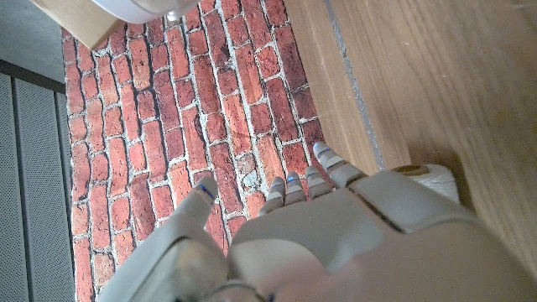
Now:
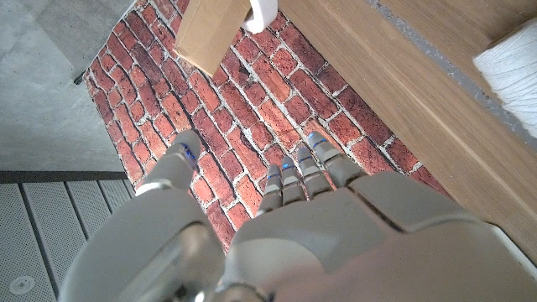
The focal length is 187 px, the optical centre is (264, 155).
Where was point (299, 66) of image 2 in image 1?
[280, 75]
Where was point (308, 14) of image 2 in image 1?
[300, 25]
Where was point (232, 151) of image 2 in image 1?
[181, 130]
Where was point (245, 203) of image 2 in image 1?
[173, 188]
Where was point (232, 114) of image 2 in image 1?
[196, 92]
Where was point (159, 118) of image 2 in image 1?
[119, 59]
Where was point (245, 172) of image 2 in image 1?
[185, 157]
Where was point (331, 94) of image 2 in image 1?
[298, 118]
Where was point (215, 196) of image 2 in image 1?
[146, 168]
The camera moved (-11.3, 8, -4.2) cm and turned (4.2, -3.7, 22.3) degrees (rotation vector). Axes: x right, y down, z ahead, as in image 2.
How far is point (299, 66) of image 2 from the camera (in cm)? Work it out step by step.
In image 1: (280, 75)
Lens distortion: small, but non-square pixels can throw off triangulation
Estimated depth ≈ 61.7 cm
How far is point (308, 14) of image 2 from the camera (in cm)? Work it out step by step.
In image 1: (300, 25)
Lens distortion: small, but non-square pixels can throw off triangulation
Estimated depth ≈ 50.7 cm
